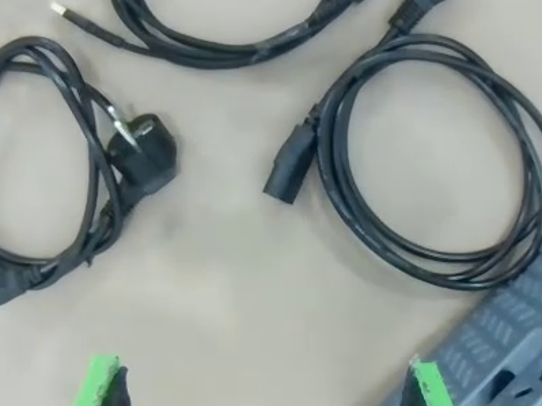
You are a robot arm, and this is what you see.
How far does the camera sit from the table at (245,321)?
Answer: 31.0 cm
What's the depth to the surface at (271,342)?
Answer: 31.1 cm
How far from the camera would you say the surface at (345,293) is?
Answer: 30.6 cm
Say how far the surface at (443,56) is from the table at (245,321).
Answer: 20.4 cm
How far does the camera sit from the surface at (213,0)?
Answer: 28.9 cm
